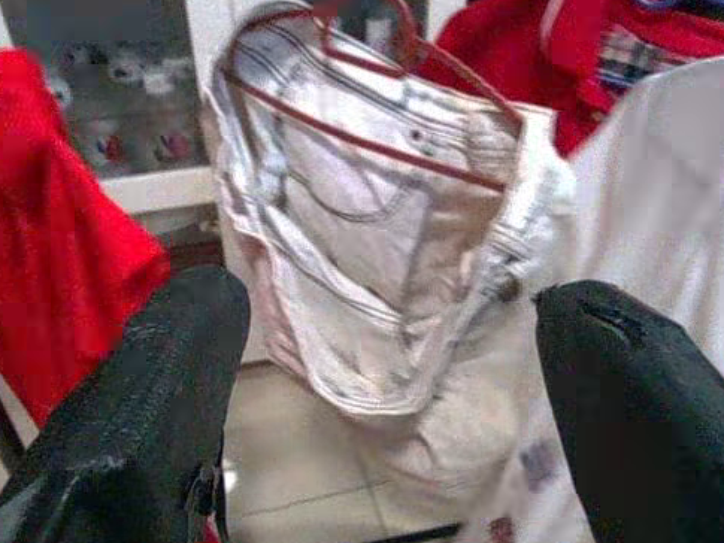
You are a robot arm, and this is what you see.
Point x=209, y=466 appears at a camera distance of 8cm.
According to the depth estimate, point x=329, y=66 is 47cm from the camera.
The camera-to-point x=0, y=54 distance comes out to 33cm.
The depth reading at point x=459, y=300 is 43cm.
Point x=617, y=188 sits 41cm from the camera.
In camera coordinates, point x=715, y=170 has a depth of 35cm.
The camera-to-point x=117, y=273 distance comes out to 35cm.
